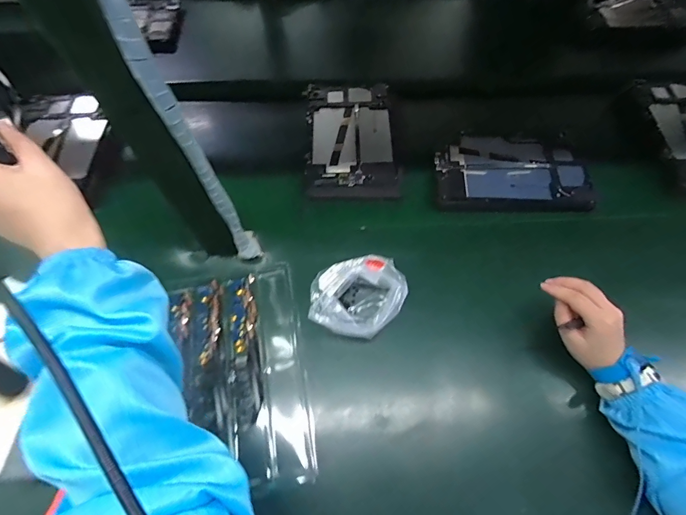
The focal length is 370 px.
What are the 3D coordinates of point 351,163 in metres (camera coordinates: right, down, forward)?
(0.015, -0.151, 0.604)

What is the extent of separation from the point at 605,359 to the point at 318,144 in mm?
514

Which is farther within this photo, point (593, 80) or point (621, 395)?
point (593, 80)

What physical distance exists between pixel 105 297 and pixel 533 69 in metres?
1.236

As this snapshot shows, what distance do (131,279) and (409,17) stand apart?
1.478 metres

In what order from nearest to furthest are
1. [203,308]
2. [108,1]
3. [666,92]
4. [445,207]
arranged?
[108,1] → [203,308] → [445,207] → [666,92]

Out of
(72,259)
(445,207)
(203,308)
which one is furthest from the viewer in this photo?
(445,207)

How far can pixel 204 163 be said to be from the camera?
1.281 feet

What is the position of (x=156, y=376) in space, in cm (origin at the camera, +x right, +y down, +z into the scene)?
(-14.7, 9.5, 30.2)

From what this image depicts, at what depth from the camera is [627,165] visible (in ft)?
2.174

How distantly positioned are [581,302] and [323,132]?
474mm

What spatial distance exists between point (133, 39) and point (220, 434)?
0.387 meters

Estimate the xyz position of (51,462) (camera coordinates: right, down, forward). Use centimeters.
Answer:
(-19.1, 13.6, 25.5)

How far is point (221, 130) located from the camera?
698mm

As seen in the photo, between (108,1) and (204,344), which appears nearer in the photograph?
(108,1)

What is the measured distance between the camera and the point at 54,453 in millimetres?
257

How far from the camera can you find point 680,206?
23.95 inches

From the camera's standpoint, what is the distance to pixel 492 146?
59.7 centimetres

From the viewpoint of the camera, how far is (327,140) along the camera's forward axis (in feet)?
2.099

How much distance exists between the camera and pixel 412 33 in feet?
4.691

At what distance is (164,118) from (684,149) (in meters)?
0.765

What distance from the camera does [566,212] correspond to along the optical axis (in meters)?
0.550

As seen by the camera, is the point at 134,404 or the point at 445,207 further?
the point at 445,207
